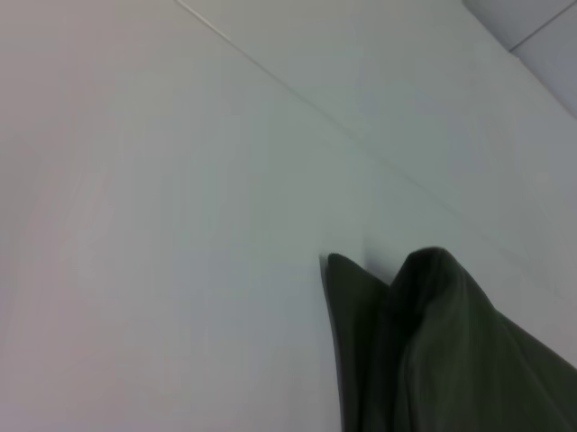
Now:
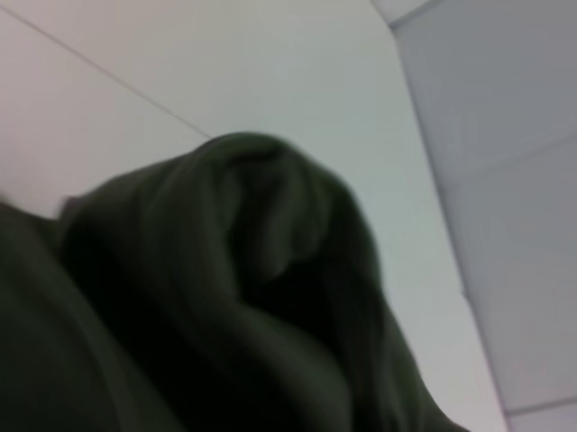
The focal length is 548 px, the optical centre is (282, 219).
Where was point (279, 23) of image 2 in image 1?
[550, 171]
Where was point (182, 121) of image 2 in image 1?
[509, 254]
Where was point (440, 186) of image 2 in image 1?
out of view
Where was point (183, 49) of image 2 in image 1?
[497, 195]
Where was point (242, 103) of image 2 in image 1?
[543, 240]
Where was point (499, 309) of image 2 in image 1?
out of view
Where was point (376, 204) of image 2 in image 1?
out of view
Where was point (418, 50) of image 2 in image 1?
out of view
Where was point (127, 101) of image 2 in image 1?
[476, 236]
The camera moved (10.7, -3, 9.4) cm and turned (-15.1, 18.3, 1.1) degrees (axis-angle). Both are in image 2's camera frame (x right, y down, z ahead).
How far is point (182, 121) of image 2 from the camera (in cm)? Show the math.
Match in image 1: (509, 254)
Lens distortion: small
Without the rotation = (509, 254) rotated by (15.1, -18.3, -1.1) degrees = (323, 107)
Parallax in x = 323 − 182 = 141 px
Pixels from centre = 323 − 282 = 41 px
Depth = (focal length × move right − pixels from centre × move ahead) ÷ parallax = (548 × 10.7 − 41 × 9.4) ÷ 141 = (5863.6 − 385.4) ÷ 141 = 5478.2 ÷ 141 = 38.9 cm
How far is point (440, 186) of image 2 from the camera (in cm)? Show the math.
Match in image 1: out of view, so can't triangulate
Depth ≈ 96.1 cm
